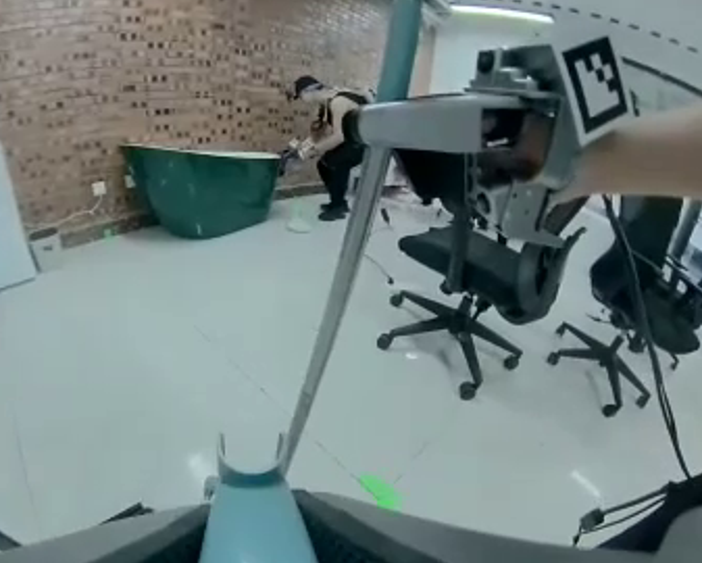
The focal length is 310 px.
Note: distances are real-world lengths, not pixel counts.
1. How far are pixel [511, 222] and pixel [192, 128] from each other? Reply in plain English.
That's roughly 2.50 m.
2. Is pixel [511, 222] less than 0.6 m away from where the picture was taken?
Yes
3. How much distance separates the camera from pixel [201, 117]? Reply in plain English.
That's 2.11 m.
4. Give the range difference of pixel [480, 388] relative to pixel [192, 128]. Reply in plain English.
Roughly -0.87 m.
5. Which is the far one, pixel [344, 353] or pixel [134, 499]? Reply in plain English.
Pixel [344, 353] sits farther back.
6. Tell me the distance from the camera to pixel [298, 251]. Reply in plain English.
The camera is 2.02 m from pixel [298, 251].
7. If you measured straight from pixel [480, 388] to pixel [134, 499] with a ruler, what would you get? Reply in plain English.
Approximately 1.25 m.
